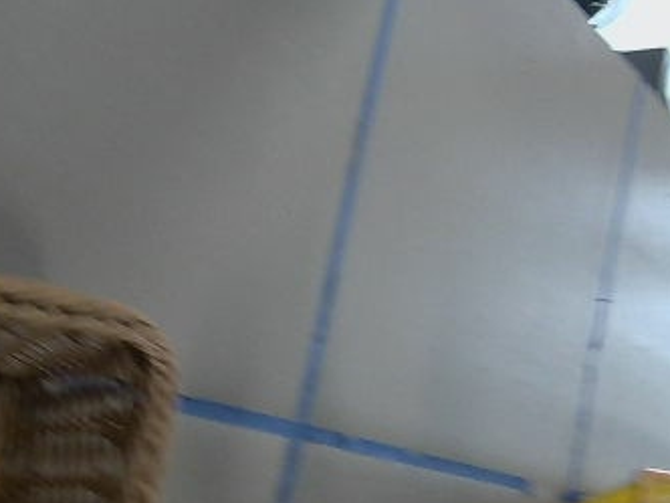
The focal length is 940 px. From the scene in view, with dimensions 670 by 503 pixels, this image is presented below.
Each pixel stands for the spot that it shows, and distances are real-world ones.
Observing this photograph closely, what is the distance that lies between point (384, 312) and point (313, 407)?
81 millimetres

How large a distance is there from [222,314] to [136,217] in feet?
0.237

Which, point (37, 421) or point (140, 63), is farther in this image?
point (140, 63)

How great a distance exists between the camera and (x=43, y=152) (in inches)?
15.48

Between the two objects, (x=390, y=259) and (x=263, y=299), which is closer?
(x=263, y=299)

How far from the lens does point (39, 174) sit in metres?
0.392

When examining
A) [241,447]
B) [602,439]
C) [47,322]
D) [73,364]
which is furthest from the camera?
[602,439]

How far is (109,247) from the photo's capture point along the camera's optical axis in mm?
419

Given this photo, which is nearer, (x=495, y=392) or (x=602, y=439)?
(x=495, y=392)

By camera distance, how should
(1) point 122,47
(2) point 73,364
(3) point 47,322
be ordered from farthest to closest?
(1) point 122,47
(2) point 73,364
(3) point 47,322

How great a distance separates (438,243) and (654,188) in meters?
0.334

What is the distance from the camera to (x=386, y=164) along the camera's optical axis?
1.886 feet

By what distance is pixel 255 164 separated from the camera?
49.0cm

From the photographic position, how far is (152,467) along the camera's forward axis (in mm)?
371

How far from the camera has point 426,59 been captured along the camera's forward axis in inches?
23.88

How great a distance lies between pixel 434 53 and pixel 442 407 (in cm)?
22.7

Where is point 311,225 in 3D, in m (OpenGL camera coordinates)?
(-0.013, 0.015, -0.522)

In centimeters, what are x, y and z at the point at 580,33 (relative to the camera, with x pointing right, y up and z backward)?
(19.2, 17.2, -76.2)

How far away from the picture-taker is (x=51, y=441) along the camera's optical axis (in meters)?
0.373

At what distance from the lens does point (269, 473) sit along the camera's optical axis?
0.495 m

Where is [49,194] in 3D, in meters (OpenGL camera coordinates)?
(-0.123, 0.024, -0.396)

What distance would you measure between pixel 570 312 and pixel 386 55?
0.913 ft

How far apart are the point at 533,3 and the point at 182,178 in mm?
368
